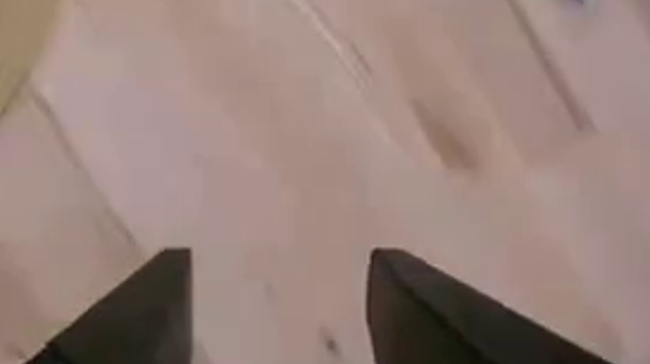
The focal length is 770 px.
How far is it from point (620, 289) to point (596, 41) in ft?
0.403

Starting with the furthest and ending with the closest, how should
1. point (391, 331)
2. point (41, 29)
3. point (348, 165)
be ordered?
point (348, 165), point (41, 29), point (391, 331)

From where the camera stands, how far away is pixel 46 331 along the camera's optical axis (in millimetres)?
310

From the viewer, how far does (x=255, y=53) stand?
0.349 meters

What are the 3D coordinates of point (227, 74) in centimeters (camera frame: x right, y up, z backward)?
(-4.4, 4.8, -34.3)

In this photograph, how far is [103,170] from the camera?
322 millimetres

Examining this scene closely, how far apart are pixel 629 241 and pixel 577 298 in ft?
0.135

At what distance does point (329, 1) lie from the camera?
363 mm

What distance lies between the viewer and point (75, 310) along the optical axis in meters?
0.314

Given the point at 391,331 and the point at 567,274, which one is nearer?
the point at 391,331

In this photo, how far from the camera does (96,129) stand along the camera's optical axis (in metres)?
0.322

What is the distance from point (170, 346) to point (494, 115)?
12.88 inches

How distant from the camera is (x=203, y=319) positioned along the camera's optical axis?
332 mm

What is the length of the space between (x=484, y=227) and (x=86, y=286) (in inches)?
7.32

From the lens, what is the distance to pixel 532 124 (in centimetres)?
39.4

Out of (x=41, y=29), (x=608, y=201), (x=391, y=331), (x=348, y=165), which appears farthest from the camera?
(x=608, y=201)

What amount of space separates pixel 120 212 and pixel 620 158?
24.8 centimetres

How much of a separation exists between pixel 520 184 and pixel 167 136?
0.561ft

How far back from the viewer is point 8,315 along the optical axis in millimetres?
305

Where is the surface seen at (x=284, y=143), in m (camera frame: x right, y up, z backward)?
(-0.019, 0.017, -0.350)

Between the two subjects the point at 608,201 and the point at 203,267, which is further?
the point at 608,201

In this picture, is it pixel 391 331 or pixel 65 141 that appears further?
pixel 65 141

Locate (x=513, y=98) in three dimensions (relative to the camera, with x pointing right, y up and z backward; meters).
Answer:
(0.089, 0.041, -0.391)
